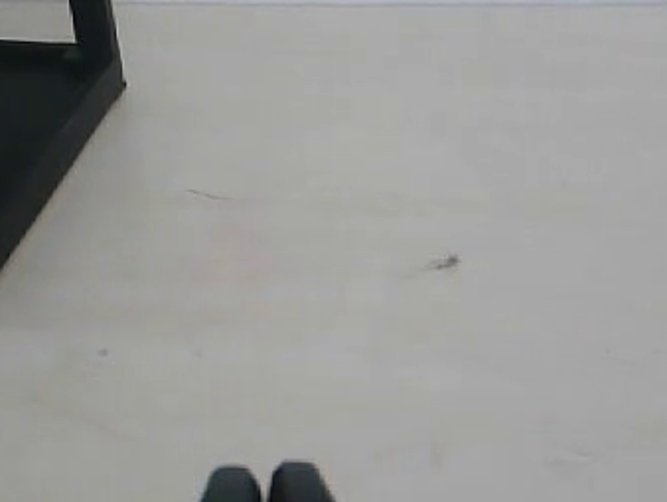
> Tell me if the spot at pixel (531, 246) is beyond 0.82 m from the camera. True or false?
False.
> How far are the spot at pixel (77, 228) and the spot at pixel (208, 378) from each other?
0.129 m.
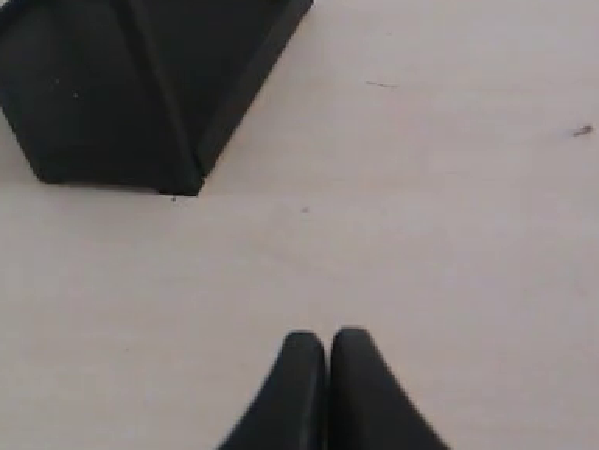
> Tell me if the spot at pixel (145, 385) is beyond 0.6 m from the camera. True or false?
False.
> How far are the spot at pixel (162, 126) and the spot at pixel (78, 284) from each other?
0.089 m.
